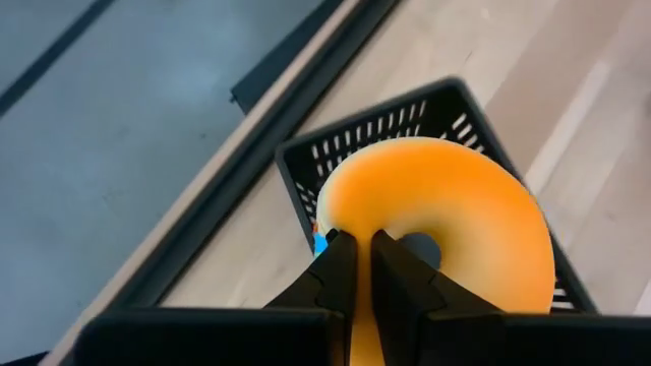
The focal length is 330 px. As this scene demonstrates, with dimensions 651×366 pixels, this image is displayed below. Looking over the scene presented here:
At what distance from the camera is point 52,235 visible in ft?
3.776

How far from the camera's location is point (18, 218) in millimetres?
1172

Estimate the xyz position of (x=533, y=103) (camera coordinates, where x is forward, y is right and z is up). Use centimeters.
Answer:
(23.9, 15.0, 6.1)

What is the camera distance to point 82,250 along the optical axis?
113.3 centimetres

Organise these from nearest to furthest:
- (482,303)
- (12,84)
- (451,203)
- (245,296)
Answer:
(482,303)
(451,203)
(245,296)
(12,84)

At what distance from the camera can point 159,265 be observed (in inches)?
8.31

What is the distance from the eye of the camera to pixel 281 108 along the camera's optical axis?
9.18 inches

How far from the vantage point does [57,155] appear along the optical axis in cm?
122.8

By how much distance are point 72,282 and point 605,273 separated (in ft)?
4.600

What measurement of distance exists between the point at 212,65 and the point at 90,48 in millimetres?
525

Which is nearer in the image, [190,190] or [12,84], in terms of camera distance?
[190,190]

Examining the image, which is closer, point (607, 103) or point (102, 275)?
point (607, 103)

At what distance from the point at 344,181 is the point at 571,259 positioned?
18.9 centimetres

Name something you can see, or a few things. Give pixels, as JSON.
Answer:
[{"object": "orange ring-shaped toy donut", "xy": [448, 219]}]

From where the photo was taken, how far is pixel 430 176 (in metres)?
0.111

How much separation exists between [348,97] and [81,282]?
127.1cm

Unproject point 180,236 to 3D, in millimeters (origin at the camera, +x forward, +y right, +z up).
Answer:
(212, -96, -32)

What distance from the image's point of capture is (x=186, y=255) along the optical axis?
20.9 centimetres
